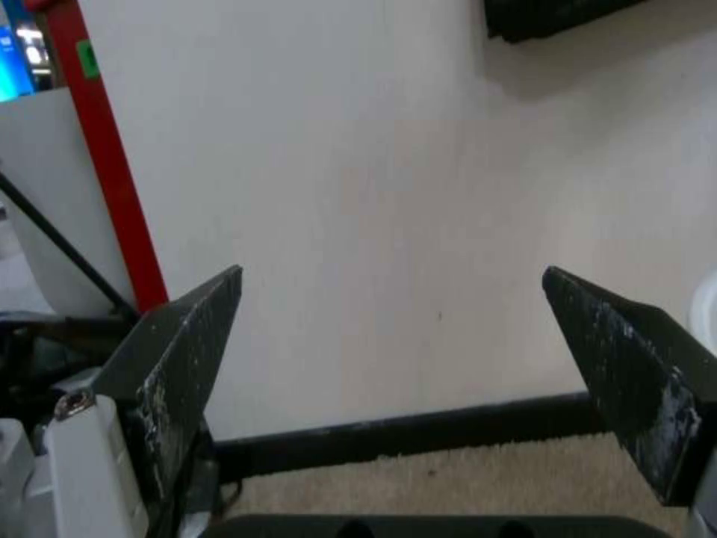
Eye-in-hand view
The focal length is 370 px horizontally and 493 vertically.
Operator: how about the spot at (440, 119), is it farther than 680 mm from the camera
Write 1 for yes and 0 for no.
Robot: 0
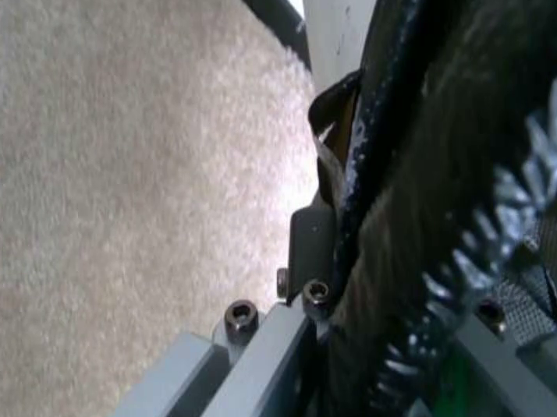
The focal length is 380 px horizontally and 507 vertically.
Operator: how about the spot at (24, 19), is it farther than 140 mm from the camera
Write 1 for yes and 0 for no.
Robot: 1
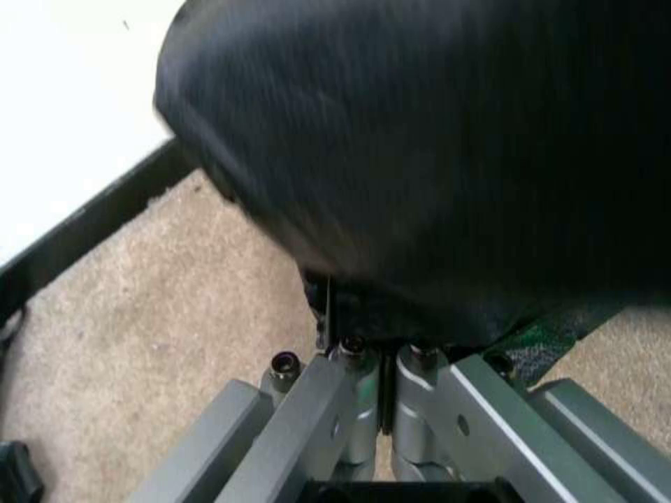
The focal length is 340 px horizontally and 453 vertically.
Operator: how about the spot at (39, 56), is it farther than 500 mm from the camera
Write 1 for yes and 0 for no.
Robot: 0
